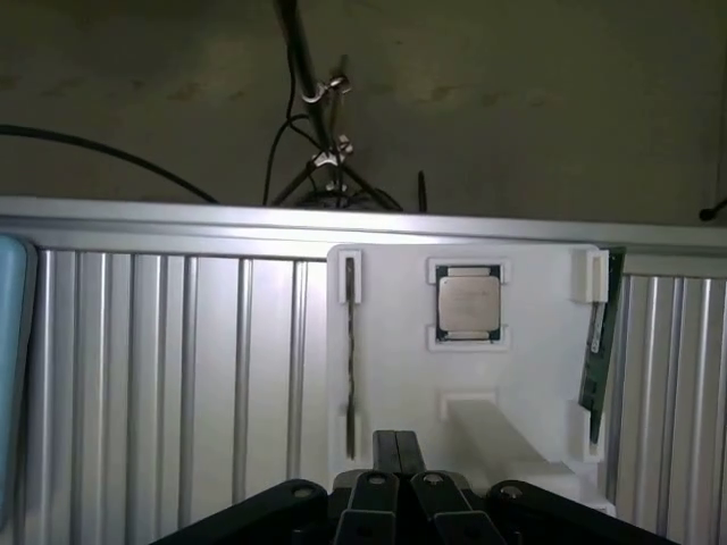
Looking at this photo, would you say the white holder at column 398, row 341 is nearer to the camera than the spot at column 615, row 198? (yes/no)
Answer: yes
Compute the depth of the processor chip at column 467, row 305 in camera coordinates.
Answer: 304 mm
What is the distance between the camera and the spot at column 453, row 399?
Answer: 314 mm
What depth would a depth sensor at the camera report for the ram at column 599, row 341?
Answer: 305 mm
